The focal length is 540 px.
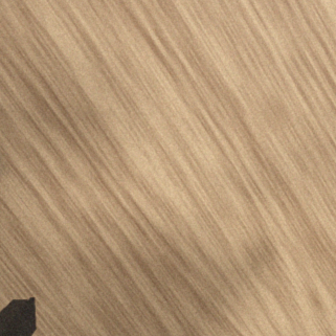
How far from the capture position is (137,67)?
0.760 ft

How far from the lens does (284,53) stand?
8.89 inches

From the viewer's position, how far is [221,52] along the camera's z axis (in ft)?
0.746

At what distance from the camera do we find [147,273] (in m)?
0.262

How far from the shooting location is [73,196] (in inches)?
9.92

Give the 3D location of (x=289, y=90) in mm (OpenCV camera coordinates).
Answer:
(52, -33, 230)

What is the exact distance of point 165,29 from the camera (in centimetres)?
22.6

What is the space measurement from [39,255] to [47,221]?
0.060 ft

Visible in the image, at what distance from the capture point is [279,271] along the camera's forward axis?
0.257 meters

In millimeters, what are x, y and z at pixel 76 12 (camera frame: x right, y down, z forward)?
(-37, -64, 227)

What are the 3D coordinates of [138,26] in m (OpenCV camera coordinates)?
(-0.012, -0.059, 0.227)

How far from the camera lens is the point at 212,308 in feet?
0.870

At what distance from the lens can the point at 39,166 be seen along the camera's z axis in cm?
24.9
